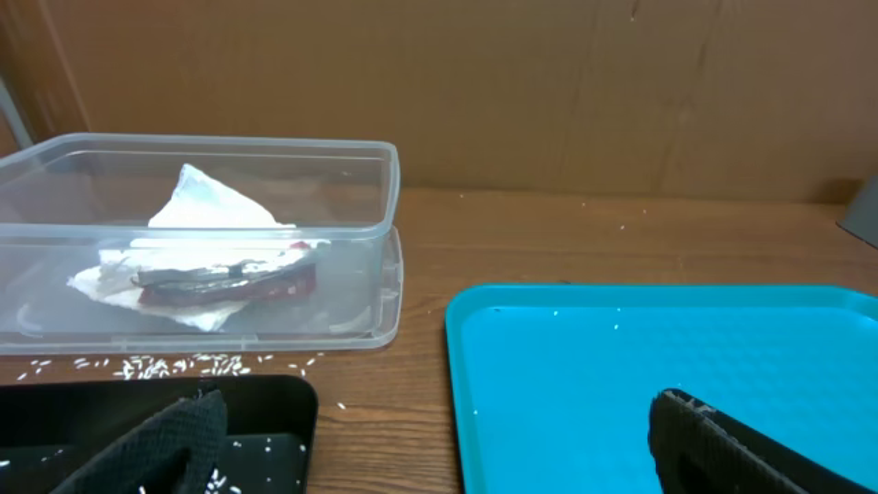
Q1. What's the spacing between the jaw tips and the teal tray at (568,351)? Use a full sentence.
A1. The teal tray at (568,351) lies roughly 278 mm from the fingertips.

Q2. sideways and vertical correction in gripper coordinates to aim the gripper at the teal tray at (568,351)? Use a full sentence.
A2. To line the gripper up with the teal tray at (568,351) in its own frame, it should move 100 mm right and 155 mm down.

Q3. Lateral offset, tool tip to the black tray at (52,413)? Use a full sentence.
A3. The lateral move that lines the hand up with the black tray at (52,413) is 220 mm left.

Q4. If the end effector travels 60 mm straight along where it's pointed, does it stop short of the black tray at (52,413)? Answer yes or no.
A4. Yes.

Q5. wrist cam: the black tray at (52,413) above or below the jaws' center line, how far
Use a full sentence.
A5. Viewed through the wrist-mounted camera, the black tray at (52,413) is displaced vertically from the gripper's boresight by 122 mm down.

